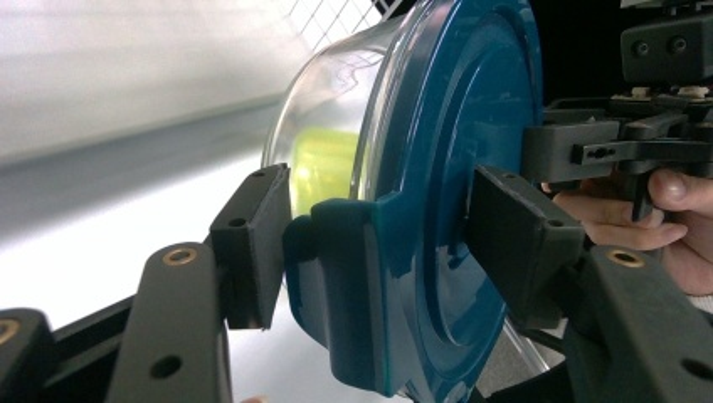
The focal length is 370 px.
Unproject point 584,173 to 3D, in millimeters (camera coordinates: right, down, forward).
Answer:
(99, -12, 157)

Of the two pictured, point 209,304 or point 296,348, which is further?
point 296,348

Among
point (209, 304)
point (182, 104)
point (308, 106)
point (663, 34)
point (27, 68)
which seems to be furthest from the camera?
point (182, 104)

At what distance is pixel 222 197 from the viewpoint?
0.292m

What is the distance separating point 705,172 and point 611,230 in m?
0.058

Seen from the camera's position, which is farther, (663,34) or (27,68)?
(27,68)

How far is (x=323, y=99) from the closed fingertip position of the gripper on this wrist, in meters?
0.046

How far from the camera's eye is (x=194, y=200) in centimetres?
27.6

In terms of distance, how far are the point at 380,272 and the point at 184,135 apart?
0.871ft

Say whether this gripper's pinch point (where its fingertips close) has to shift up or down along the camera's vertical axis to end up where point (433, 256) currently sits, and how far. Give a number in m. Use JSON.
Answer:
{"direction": "down", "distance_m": 0.020}

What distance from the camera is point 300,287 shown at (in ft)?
0.343

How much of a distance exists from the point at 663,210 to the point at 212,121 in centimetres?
32.9

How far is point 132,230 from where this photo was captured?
0.243 metres

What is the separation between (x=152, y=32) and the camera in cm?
30.0

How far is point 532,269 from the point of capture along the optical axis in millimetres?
81

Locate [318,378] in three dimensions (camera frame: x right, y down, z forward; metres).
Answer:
(-0.029, 0.133, 0.273)

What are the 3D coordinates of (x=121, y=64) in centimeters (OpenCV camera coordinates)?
(-17.7, -10.4, 27.3)

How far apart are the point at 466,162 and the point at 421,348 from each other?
0.186 ft

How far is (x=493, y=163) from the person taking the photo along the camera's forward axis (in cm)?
13.5

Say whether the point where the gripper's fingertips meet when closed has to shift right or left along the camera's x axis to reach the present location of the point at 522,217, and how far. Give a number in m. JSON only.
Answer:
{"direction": "right", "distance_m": 0.034}

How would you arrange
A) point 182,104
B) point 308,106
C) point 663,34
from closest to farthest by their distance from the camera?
point 308,106
point 663,34
point 182,104

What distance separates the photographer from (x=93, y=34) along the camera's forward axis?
270 mm

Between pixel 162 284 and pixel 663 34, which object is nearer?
pixel 162 284

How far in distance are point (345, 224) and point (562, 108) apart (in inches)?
8.01

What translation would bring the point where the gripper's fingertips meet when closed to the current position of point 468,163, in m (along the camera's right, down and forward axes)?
(0.030, -0.007, 0.007)

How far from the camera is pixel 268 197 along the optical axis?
90mm

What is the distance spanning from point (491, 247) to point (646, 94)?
179 millimetres
